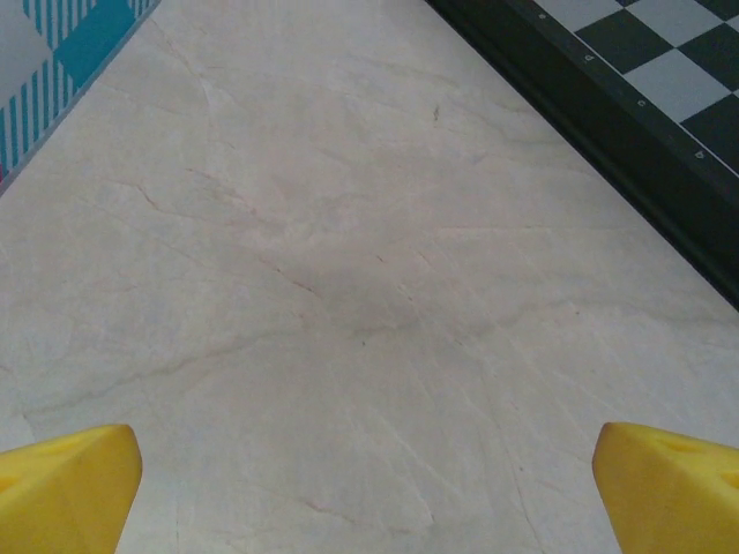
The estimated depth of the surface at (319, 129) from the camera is 28.0 centimeters.
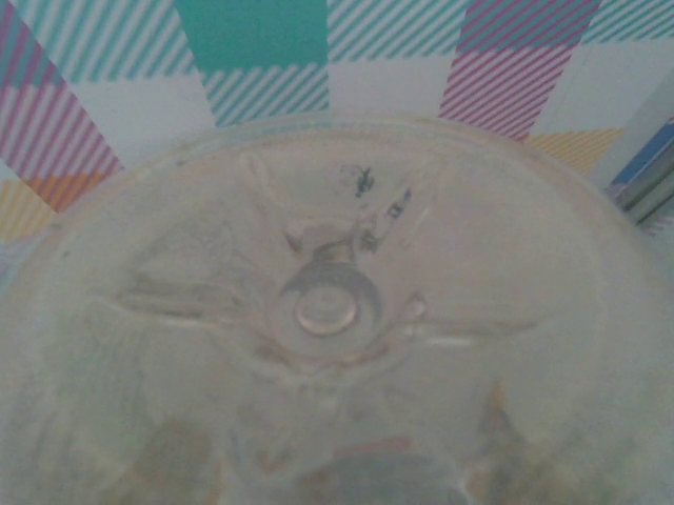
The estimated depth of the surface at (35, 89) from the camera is 27.4 centimeters.
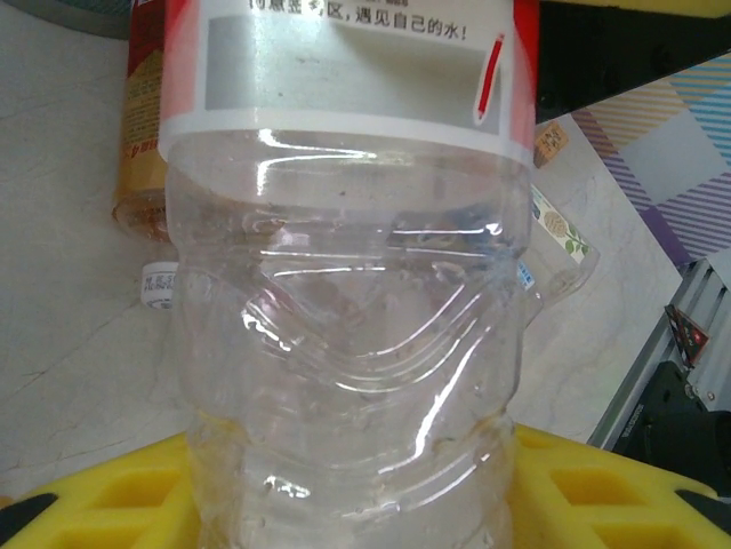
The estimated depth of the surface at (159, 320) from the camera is 23.8 centimeters.
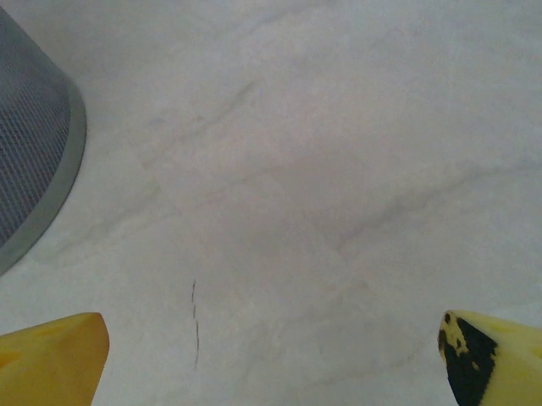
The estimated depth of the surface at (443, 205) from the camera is 17.3 centimeters.
